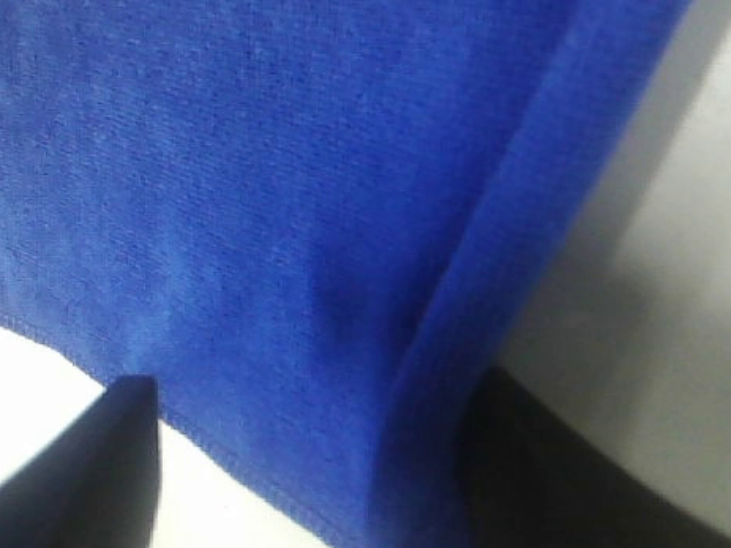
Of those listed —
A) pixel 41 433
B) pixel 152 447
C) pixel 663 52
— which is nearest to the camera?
pixel 663 52

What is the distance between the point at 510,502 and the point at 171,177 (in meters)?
0.069

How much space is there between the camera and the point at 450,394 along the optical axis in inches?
4.31

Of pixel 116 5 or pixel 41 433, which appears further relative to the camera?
pixel 41 433

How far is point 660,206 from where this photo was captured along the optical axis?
0.085 meters

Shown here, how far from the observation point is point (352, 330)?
4.68 inches

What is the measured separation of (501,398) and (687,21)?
52 millimetres

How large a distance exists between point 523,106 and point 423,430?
4.8 centimetres

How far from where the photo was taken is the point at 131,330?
149 millimetres

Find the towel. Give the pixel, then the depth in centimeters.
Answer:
(204, 78), 11.0 centimeters

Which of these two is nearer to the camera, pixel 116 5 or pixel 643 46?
pixel 643 46

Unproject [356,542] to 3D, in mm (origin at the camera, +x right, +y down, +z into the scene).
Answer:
(-2, 45, 137)

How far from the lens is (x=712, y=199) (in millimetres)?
83

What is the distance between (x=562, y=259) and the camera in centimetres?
9.5

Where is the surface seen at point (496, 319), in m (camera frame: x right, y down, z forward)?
(0.016, 0.006, 0.101)

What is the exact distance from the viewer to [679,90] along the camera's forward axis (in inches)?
3.15

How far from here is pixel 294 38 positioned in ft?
0.340
